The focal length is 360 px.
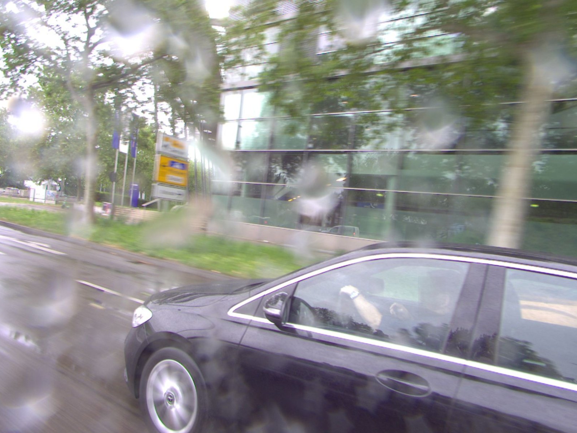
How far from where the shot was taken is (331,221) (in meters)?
39.2

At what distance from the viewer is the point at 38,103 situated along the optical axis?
42760mm

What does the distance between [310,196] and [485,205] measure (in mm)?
23993

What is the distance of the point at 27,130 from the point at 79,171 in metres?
7.58

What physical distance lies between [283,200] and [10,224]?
6151cm

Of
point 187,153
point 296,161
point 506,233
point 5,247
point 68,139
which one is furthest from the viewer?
point 68,139

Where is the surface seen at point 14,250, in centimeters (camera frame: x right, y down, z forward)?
(-711, 86, 896)

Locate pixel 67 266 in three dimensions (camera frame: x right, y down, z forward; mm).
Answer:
(-5066, 1092, 7940)

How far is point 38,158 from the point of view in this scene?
40.6 m

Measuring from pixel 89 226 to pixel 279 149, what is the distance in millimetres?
11165

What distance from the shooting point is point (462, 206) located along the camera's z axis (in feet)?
53.9

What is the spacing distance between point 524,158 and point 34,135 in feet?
161

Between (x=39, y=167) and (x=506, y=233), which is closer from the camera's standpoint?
(x=506, y=233)

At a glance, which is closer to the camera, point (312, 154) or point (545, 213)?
point (545, 213)

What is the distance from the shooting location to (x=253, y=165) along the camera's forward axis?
2964 cm

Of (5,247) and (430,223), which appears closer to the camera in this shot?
(5,247)

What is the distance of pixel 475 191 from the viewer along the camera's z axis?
16.2m

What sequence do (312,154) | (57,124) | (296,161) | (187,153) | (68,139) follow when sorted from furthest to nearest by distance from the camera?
(68,139), (57,124), (296,161), (312,154), (187,153)

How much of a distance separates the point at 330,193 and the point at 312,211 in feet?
23.6

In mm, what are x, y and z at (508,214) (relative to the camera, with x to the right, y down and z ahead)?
(4562, -35, 7576)

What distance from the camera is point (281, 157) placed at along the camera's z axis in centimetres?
2913

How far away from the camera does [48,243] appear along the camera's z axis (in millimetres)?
11176

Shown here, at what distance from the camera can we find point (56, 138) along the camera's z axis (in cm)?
4477
